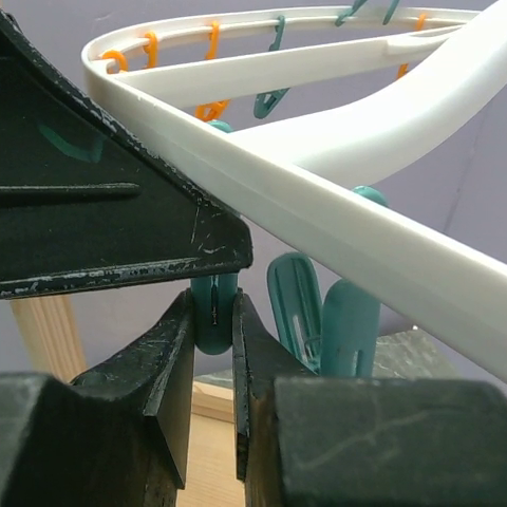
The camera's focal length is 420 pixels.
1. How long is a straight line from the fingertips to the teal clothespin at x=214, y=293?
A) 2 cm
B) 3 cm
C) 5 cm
A
